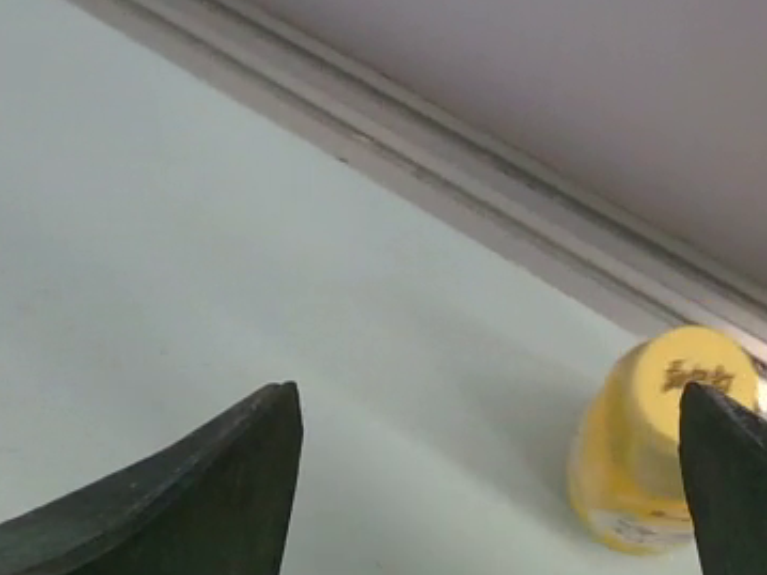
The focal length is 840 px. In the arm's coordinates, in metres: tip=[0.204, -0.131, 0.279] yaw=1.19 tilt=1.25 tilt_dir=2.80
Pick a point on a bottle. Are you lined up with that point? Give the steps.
Bottle: pixel (624, 479)
Spot straight below the gripper: (566, 537)
Gap right in the picture ≈ 0.025 m
Gap up in the picture ≈ 0.001 m
Picture right, in the arm's axes = (cos(yaw), sin(yaw)) = (cos(1.19), sin(1.19)) = (0.372, 0.928)
Picture up, in the arm's axes = (-sin(yaw), cos(yaw)) = (-0.928, 0.372)
Move = gap right × picture right + gap up × picture up = 0.025 × (0.372, 0.928) + 0.001 × (-0.928, 0.372) = (0.008, 0.024) m
Target = tip + move = (0.204, -0.131) + (0.008, 0.024) = (0.212, -0.107) m
Distance to move = √(0.008² + 0.024²) = 0.025 m
Lined up (within 0.02 m)? 0.025 ≥ 0.02, so no
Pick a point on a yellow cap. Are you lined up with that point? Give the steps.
Yellow cap: pixel (686, 355)
Spot straight below the gripper: (566, 537)
Gap right in the picture ≈ 0.041 m
Gap up in the picture ≈ 0.023 m
Picture right, in the arm's axes = (cos(yaw), sin(yaw)) = (cos(1.19), sin(1.19)) = (0.372, 0.928)
Picture up, in the arm's axes = (-sin(yaw), cos(yaw)) = (-0.928, 0.372)
Move = gap right × picture right + gap up × picture up = 0.041 × (0.372, 0.928) + 0.023 × (-0.928, 0.372) = (-0.006, 0.047) m
Target = tip + move = (0.204, -0.131) + (-0.006, 0.047) = (0.198, -0.084) m
Distance to move = √((-0.006)² + 0.047²) = 0.047 m
Lined up (within 0.02 m)? 0.047 ≥ 0.02, so no
